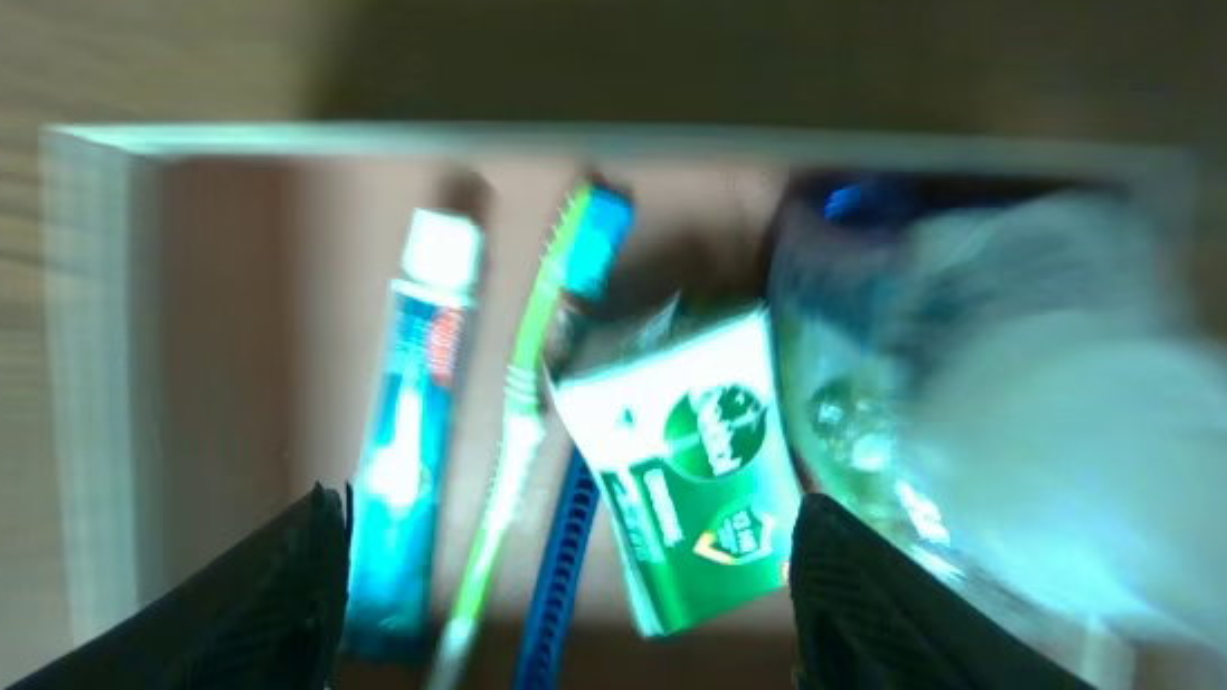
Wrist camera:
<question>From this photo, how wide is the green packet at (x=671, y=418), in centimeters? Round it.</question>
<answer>Just about 5 cm.</answer>
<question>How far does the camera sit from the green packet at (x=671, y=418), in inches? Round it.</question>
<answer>The camera is 8 in from the green packet at (x=671, y=418).</answer>
